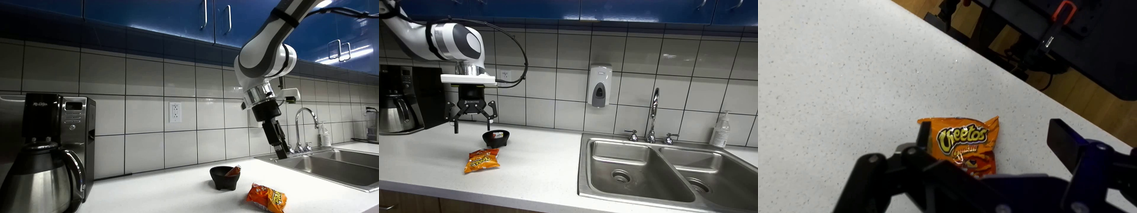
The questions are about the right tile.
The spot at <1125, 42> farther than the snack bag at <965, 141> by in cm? 11.1cm
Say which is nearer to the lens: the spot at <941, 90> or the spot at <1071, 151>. the spot at <1071, 151>
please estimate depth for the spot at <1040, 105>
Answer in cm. 32.8cm
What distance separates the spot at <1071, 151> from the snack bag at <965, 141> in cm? 16.7cm
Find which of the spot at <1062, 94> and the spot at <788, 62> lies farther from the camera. the spot at <1062, 94>
